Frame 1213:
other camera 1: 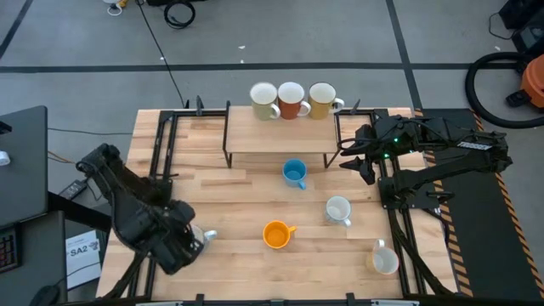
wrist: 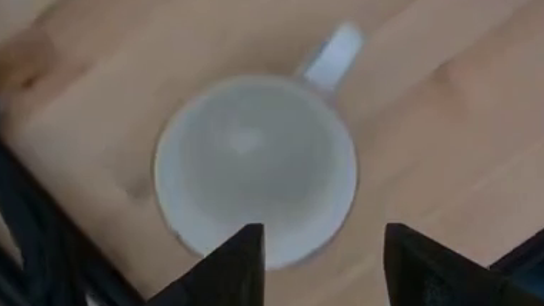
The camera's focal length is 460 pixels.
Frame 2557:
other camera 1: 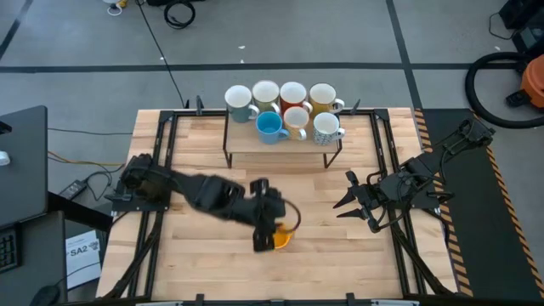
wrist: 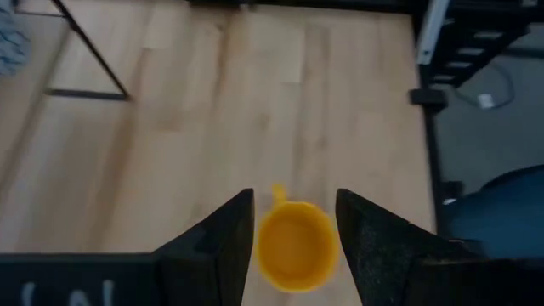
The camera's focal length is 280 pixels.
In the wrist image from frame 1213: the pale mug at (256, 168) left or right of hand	Left
